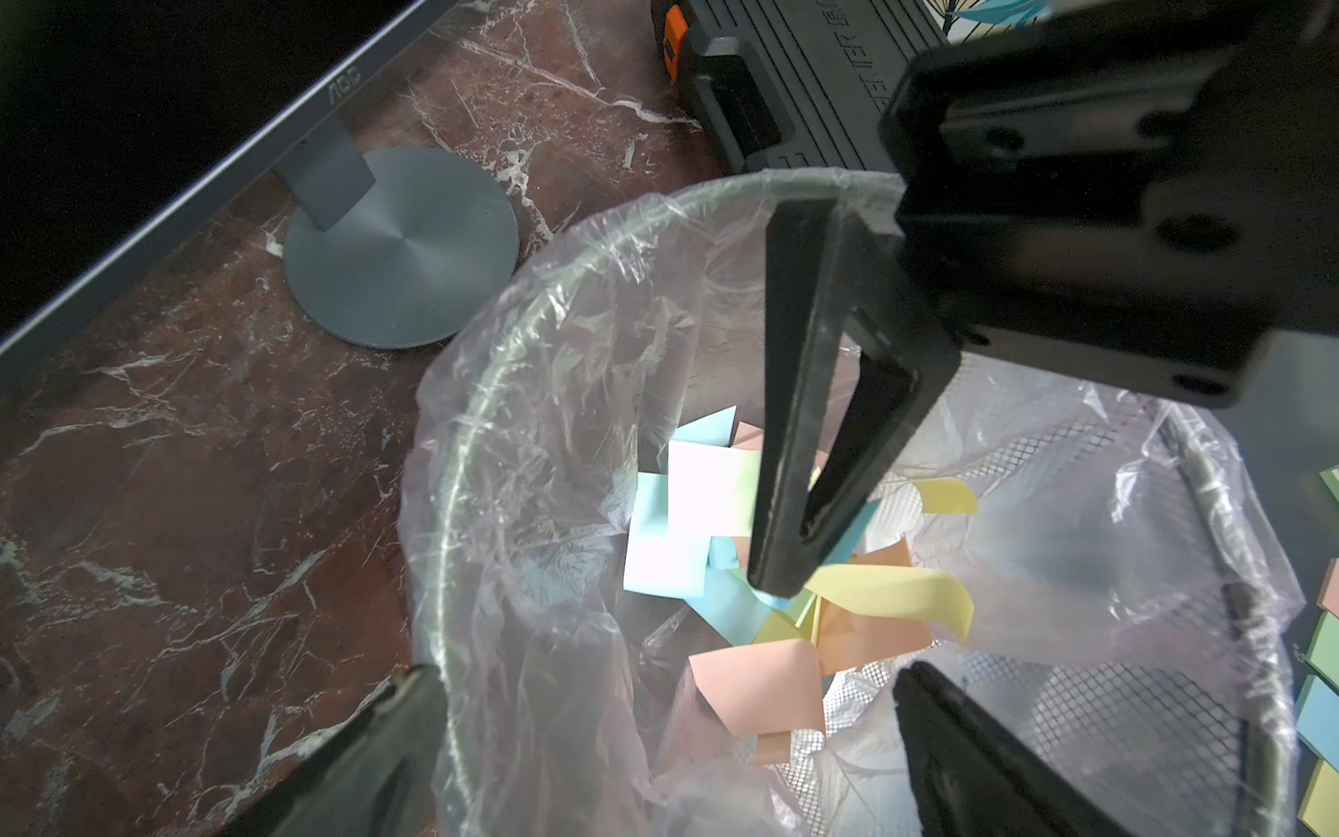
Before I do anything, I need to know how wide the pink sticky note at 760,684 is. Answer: 65 mm.
